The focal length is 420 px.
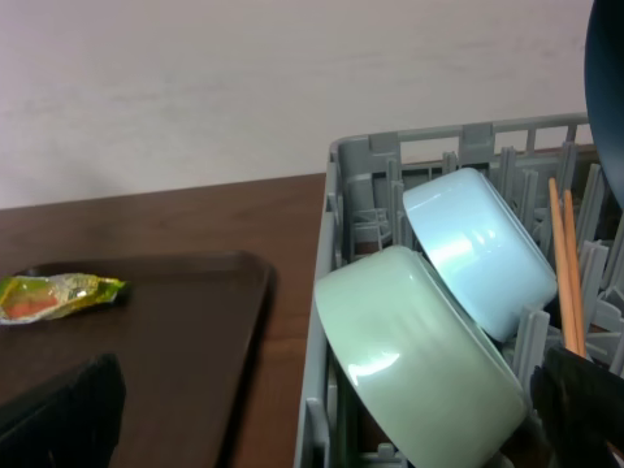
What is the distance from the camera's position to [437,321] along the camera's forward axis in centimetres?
16.9

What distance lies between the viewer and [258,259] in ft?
1.438

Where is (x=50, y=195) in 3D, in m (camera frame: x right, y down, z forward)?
(-0.403, -0.059, 0.656)

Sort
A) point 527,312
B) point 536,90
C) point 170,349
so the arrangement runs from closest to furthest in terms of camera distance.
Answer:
1. point 527,312
2. point 170,349
3. point 536,90

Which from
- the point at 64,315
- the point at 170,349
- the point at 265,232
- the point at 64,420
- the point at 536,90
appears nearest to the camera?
the point at 64,420

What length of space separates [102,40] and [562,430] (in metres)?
0.629

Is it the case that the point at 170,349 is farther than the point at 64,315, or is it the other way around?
the point at 64,315

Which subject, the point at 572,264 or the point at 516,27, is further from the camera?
the point at 516,27

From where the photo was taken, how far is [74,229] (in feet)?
1.878

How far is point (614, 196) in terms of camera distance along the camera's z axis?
0.307 m

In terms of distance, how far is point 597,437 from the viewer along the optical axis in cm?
7.2

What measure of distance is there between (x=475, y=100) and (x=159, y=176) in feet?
1.514

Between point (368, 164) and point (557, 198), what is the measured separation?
0.205 m

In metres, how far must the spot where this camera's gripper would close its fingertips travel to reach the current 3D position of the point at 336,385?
0.103

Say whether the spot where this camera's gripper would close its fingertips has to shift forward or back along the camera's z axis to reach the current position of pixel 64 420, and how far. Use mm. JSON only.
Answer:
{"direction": "back", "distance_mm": 18}

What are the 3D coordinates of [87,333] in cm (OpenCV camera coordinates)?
(-20.0, 8.9, 38.0)

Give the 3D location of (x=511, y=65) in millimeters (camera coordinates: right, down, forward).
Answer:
(258, -218, 535)

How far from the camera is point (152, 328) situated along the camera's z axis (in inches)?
14.62

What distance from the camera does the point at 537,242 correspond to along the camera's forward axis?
374mm

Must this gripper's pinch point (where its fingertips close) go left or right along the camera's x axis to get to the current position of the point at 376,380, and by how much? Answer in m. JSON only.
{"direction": "right", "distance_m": 0.023}

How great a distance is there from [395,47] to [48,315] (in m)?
0.490

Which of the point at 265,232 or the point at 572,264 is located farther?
the point at 265,232

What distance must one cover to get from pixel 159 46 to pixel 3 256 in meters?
0.331

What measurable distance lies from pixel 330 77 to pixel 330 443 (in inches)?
18.87

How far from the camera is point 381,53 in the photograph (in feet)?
1.755

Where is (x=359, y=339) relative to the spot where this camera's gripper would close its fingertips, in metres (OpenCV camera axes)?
(0.017, 0.009, 0.076)

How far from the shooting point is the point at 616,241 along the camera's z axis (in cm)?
30.4
